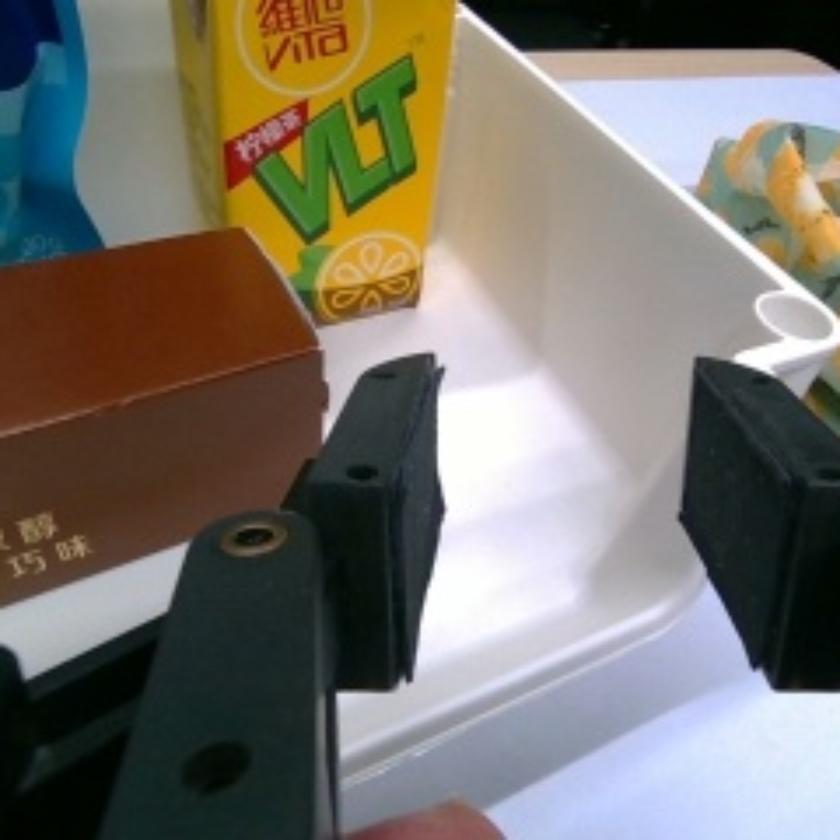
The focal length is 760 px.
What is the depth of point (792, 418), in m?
0.095
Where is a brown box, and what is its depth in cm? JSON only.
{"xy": [36, 411], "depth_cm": 14.0}
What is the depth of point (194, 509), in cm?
17.7
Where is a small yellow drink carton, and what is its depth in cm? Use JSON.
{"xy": [309, 75], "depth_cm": 19.1}
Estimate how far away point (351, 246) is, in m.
0.230
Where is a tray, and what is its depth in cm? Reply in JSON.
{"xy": [593, 288], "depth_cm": 22.1}
